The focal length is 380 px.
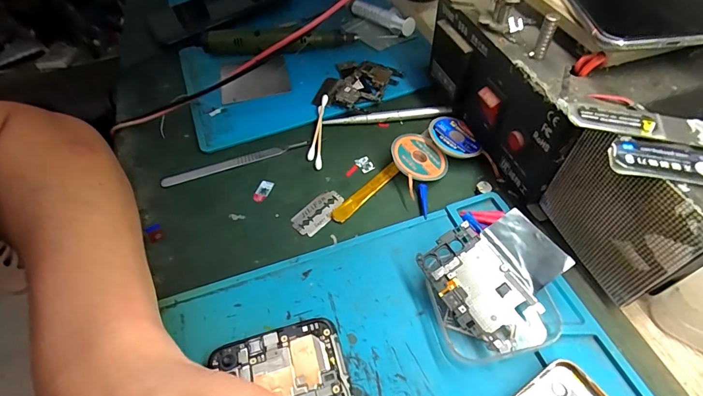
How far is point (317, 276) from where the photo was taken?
245 millimetres

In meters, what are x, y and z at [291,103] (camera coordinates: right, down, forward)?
(-0.056, -0.087, 0.351)

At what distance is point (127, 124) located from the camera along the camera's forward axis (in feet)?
1.090

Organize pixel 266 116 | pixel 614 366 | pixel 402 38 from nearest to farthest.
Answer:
pixel 614 366, pixel 266 116, pixel 402 38

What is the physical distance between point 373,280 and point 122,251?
0.481 ft

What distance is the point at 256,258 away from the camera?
255 millimetres

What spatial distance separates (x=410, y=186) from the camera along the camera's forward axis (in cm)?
27.5

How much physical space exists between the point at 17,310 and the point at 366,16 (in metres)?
1.274

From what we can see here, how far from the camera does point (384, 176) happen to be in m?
0.295

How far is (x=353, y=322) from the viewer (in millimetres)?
226

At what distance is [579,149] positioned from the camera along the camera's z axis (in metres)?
0.215

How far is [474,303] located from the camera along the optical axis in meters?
0.213

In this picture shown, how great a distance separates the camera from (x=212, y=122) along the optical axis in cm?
33.5

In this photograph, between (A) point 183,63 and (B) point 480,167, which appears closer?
(B) point 480,167

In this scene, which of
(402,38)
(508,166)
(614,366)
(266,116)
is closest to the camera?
(614,366)

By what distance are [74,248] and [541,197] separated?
11.09 inches

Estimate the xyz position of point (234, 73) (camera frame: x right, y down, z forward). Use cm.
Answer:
(-9.3, -9.9, 30.2)

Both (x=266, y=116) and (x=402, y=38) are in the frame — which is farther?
(x=402, y=38)

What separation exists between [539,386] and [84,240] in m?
0.252

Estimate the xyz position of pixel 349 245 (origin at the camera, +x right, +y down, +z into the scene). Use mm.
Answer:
(-1, 32, 258)

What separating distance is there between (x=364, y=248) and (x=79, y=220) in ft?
0.554

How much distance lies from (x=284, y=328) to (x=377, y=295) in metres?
0.059
